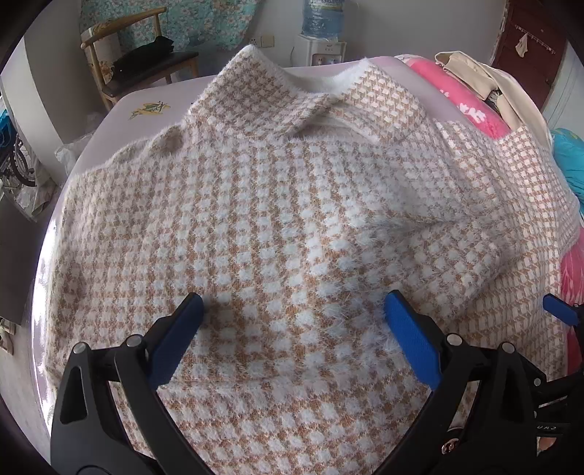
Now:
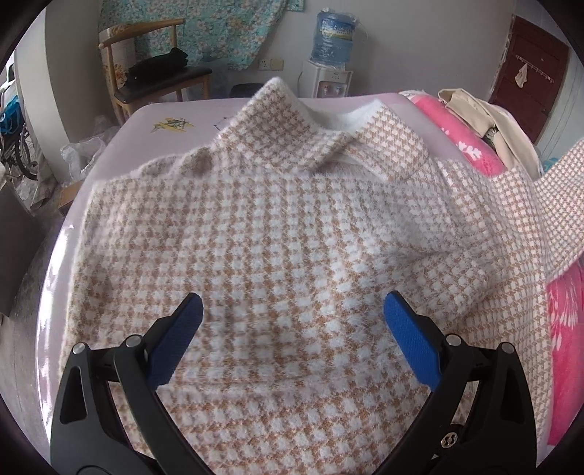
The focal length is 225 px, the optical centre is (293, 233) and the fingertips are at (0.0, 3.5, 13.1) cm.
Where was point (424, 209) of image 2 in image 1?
[423, 172]
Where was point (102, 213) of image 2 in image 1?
[76, 208]
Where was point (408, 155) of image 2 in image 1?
[402, 115]
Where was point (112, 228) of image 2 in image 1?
[85, 222]
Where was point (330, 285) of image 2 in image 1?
[303, 267]
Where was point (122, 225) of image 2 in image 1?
[93, 218]
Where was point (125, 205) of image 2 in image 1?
[95, 196]
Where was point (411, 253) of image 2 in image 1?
[407, 223]
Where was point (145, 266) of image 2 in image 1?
[113, 257]
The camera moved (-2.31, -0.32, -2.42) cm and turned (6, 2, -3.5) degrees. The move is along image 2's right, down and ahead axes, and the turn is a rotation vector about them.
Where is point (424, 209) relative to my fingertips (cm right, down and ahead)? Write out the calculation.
Match in image 1: (423, 172)
Lens distortion: too large to triangulate
Estimated depth ≈ 18.8 cm
Right of the camera ≈ 12.5 cm
Down from the camera ≈ -2.3 cm
From the fingertips = (right, down, depth) - fingertips = (12.5, -2.3, 18.8) - (0.0, 3.5, 13.1) = (12.5, -5.8, 5.7) cm
Between the fingers? no
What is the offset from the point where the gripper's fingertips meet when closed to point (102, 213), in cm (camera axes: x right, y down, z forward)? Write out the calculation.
Match in image 1: (76, 208)
Lens distortion: too large to triangulate
Estimated depth ≈ 14.5 cm
Right of the camera ≈ -17.1 cm
Down from the camera ≈ -1.7 cm
From the fingertips = (right, down, depth) - fingertips = (-17.1, -1.7, 14.5) - (0.0, 3.5, 13.1) = (-17.1, -5.2, 1.4) cm
Between the fingers? no
